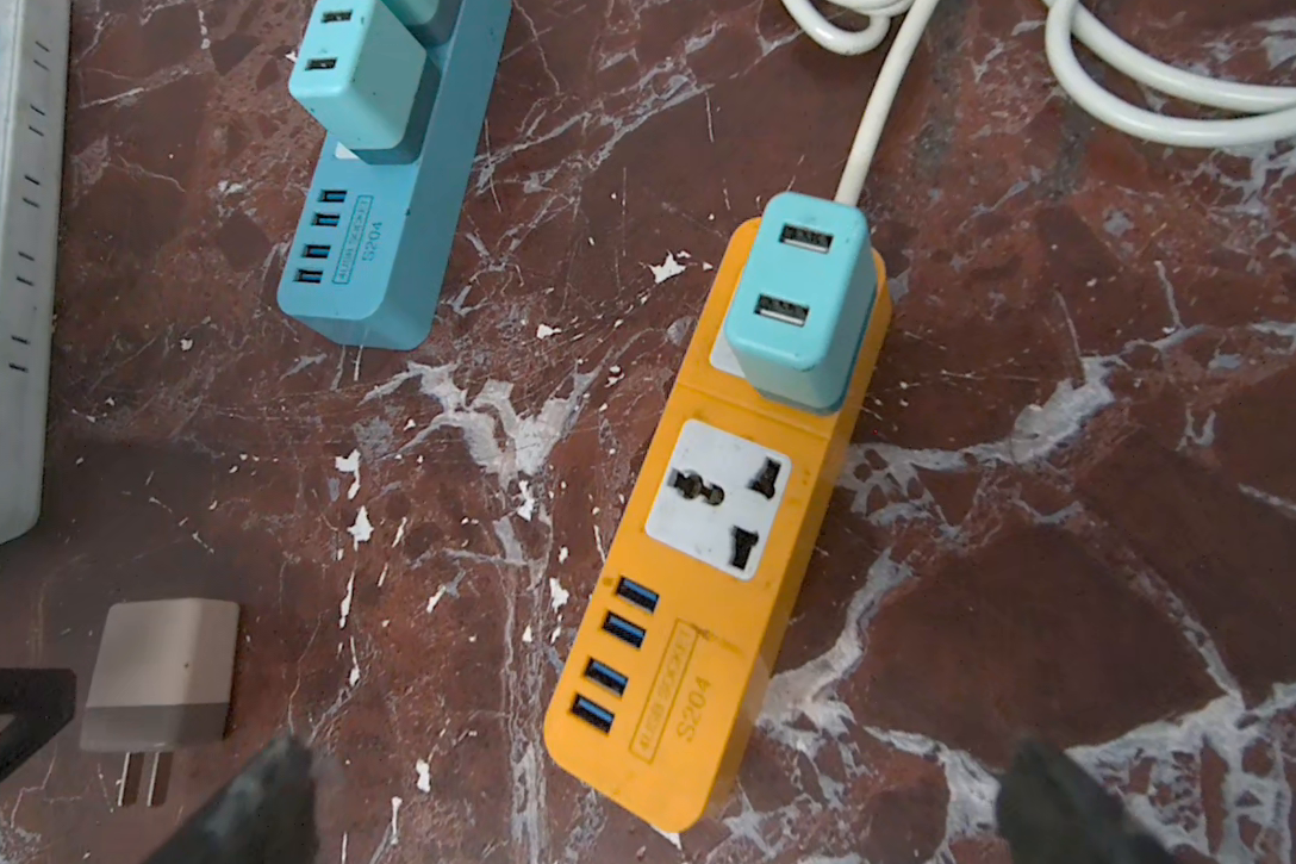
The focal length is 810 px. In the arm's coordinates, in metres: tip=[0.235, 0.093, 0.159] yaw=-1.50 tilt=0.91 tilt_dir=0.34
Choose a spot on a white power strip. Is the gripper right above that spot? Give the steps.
White power strip: pixel (23, 288)
Where the gripper would land: (823, 723)
Offset right in the image ≈ -0.351 m
Offset up in the image ≈ 0.163 m
Image right, in the arm's axes = (cos(yaw), sin(yaw)) = (cos(-1.50), sin(-1.50)) = (0.071, -0.997)
Image up, in the arm's axes = (-sin(yaw), cos(yaw)) = (0.997, 0.071)
Move = offset right · image right + offset up · image up = -0.351 · (0.071, -0.997) + 0.163 · (0.997, 0.071) = (0.138, 0.362) m
New position = tip + move = (0.235, 0.093) + (0.138, 0.362) = (0.373, 0.455) m
Length of the move = √(0.138² + 0.362²) = 0.387 m
Lined up (within 0.02 m)? 0.387 ≥ 0.02, so no
